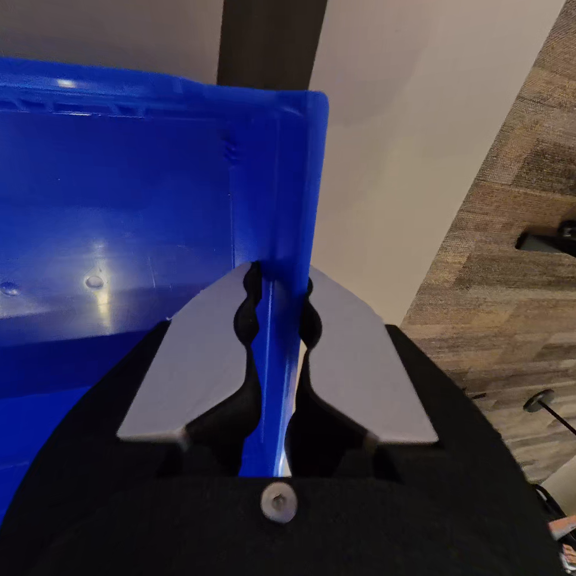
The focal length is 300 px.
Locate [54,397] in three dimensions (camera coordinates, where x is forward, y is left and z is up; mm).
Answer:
(206, 165, -77)

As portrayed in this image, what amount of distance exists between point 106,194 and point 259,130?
0.096 meters

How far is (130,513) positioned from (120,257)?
16.3 centimetres

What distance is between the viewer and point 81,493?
0.167 feet

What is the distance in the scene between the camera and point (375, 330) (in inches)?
3.63

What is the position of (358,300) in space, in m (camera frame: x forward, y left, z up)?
(0.105, -0.024, -0.004)

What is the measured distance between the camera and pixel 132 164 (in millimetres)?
158

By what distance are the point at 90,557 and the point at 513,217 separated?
5.161 feet

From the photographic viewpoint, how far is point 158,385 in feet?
0.233

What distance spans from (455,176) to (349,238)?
3.41 inches

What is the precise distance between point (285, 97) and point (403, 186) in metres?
0.150

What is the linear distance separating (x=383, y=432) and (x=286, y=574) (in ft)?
0.105

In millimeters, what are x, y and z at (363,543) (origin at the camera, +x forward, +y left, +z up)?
(44, -11, -38)

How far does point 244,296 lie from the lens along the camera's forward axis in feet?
0.338

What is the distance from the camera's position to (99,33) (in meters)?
0.130

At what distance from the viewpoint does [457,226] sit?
1204 millimetres

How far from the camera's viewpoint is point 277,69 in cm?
15.6

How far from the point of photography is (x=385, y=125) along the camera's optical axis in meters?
0.188
